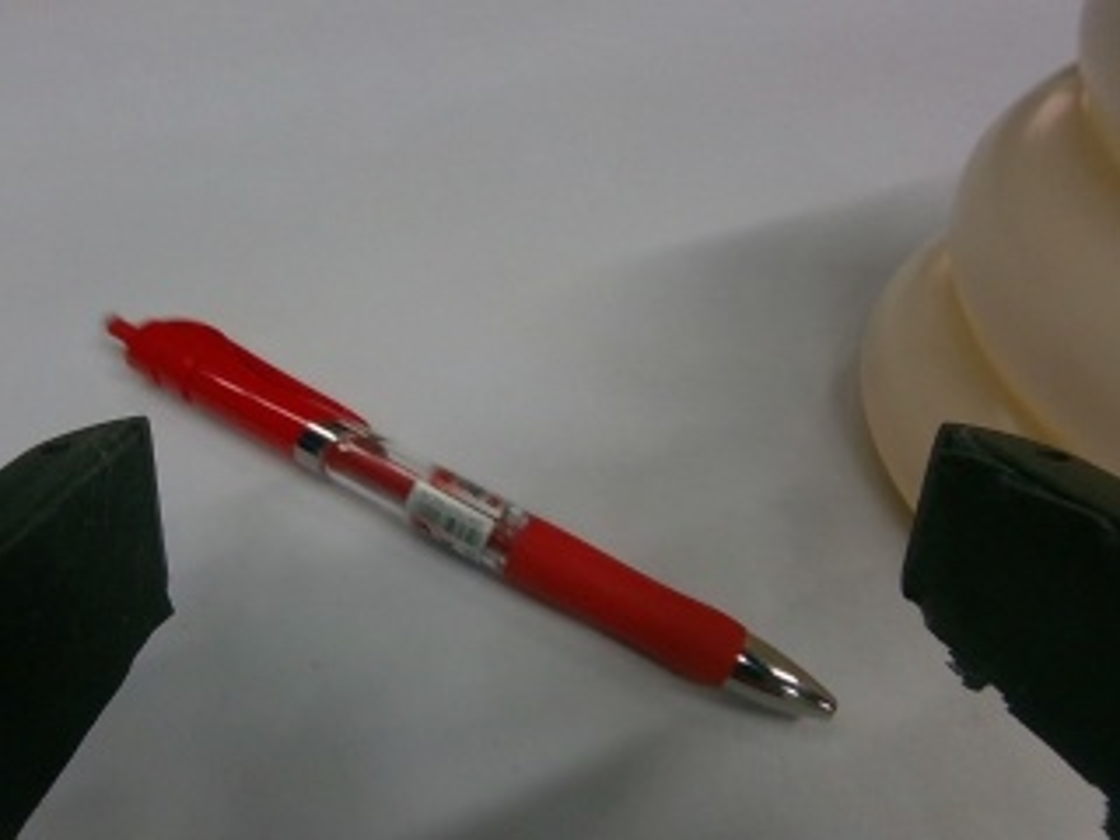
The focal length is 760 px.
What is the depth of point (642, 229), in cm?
18.9
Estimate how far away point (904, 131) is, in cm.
21.8
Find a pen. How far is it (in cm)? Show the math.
Pixel: (197, 362)
Opposite edges: (115, 318), (827, 716)
Size in pixels = √((827 - 115)² + (716 - 318)²) = 816 px
True size ≈ 14.9 cm
Depth = focal length · true size / size in pixels = 760 · 14.9 / 816 = 13.9 cm
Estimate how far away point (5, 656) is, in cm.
6.3
